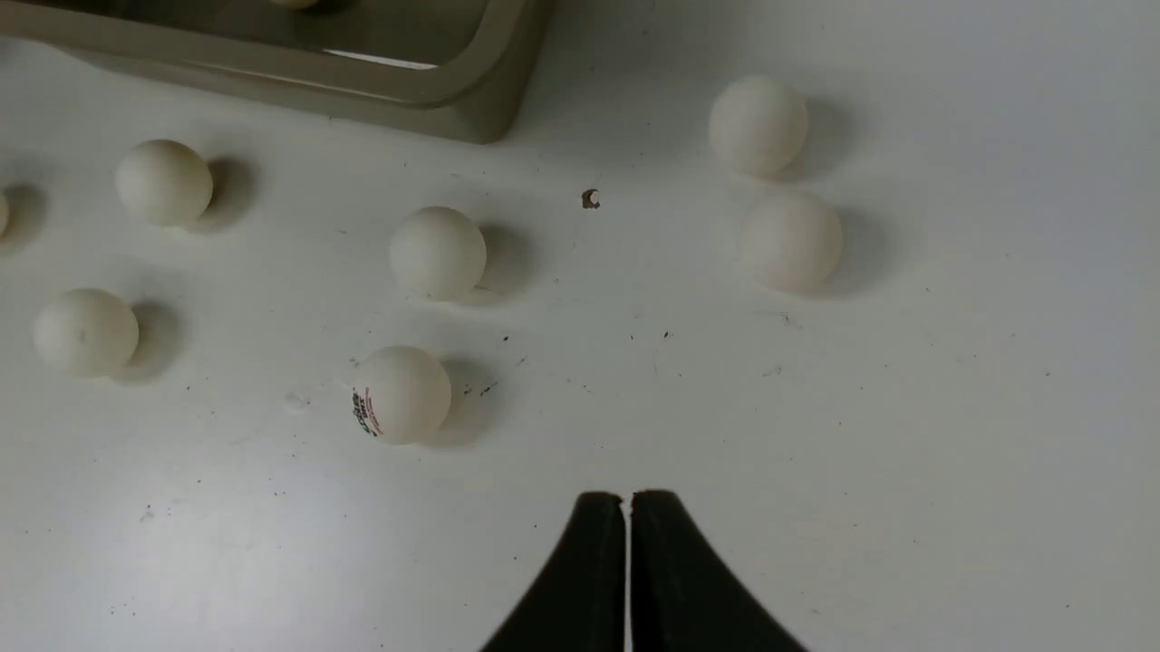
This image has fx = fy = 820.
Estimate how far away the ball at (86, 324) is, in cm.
36.3
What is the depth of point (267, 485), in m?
0.359
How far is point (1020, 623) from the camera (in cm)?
29.9
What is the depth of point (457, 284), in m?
0.345
